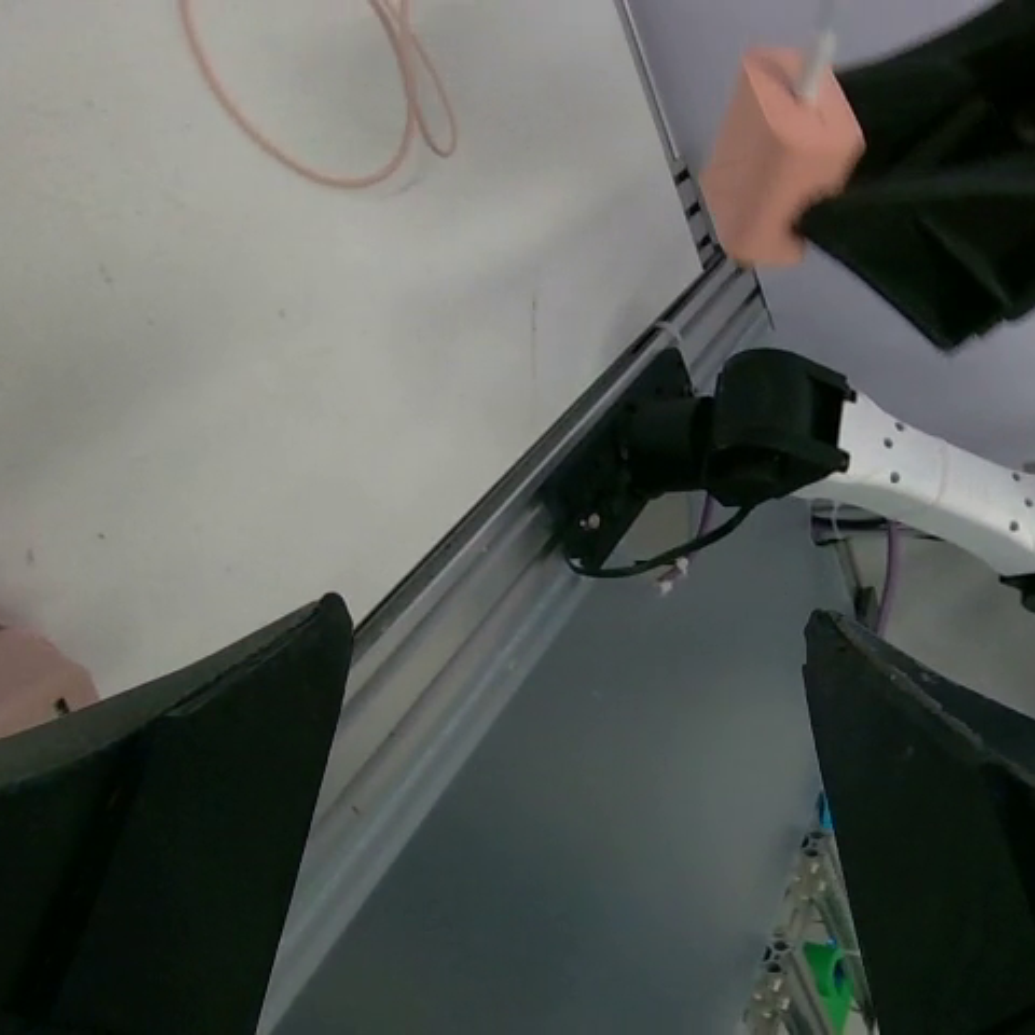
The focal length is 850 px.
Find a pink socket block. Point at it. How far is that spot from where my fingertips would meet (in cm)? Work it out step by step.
Where the fingertips would meet: at (575, 623), depth ≈ 14.9 cm
Pink socket block: at (788, 152), depth ≈ 22.4 cm
Ahead = object depth - fingertip depth = 22.4 - 14.9 = 7.5 cm
Right of the fingertips ≈ 5.4 cm
Down from the fingertips ≈ -11.7 cm
Distance = √(ahead² + right² + down²) = √(7.5² + 5.4² + (-11.7)²) = 14.9 cm
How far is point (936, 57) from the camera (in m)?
0.26
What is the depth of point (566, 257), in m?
0.55
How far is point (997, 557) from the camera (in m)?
0.55
